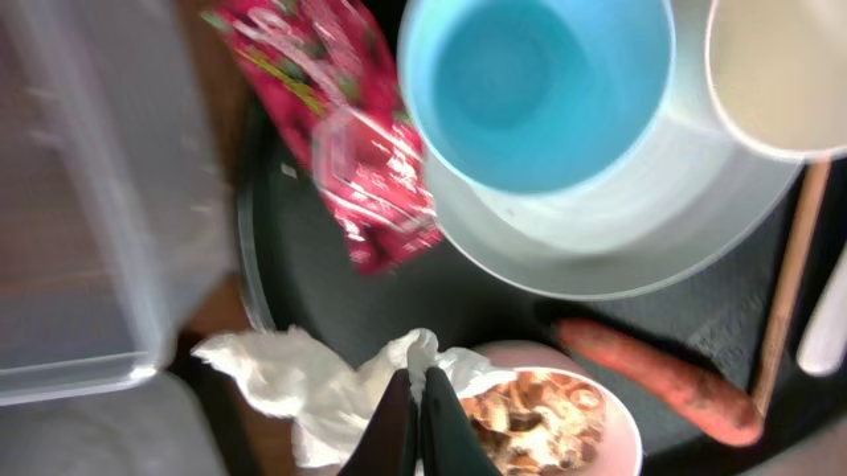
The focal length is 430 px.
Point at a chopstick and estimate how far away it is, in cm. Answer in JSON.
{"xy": [815, 179], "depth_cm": 20.9}
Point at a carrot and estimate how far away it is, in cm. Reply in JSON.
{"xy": [695, 392], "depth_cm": 22.7}
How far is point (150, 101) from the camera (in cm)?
21.4
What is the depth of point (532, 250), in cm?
22.3
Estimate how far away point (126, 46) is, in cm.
20.6
